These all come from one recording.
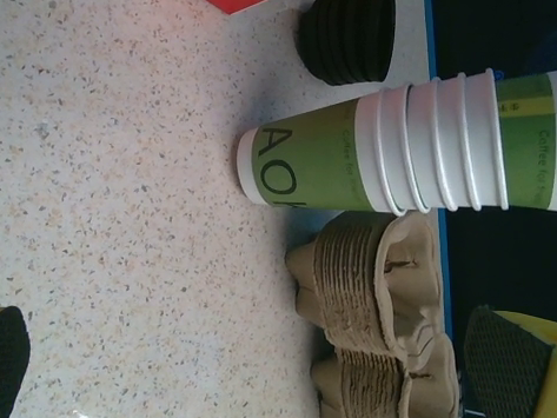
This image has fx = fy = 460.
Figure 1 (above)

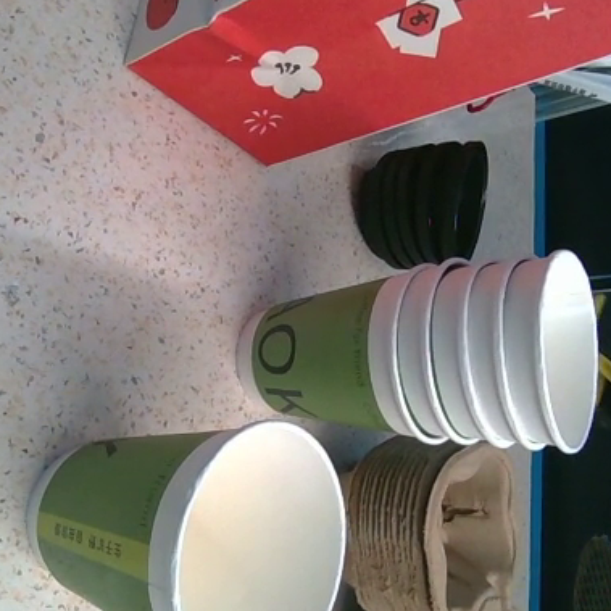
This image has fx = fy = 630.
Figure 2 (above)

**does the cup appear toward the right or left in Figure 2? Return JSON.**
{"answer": "left"}

